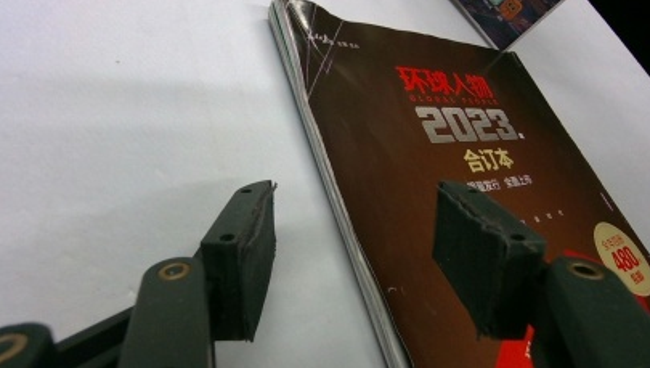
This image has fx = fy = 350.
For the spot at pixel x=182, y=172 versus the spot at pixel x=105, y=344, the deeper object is the spot at pixel x=182, y=172.
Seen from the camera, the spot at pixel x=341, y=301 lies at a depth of 122 millimetres.
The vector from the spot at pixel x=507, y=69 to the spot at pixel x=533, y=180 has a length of 102 millimetres.
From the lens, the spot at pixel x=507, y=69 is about 258 millimetres away.
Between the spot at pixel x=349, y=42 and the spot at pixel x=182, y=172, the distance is 115 millimetres.
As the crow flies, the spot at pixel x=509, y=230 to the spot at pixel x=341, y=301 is 67 millimetres.
